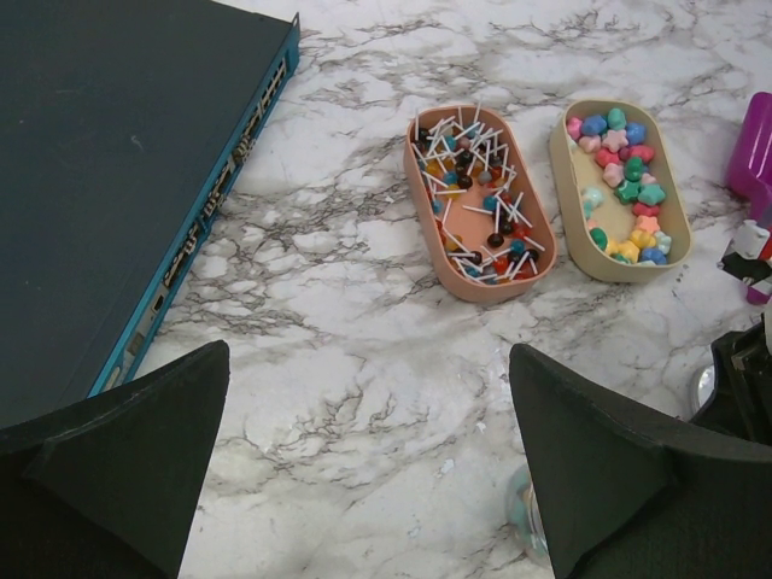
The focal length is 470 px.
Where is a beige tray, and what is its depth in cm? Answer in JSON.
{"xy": [574, 169], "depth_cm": 43.8}
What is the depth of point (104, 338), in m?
0.336
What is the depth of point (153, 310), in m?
0.371
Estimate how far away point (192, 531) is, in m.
0.332
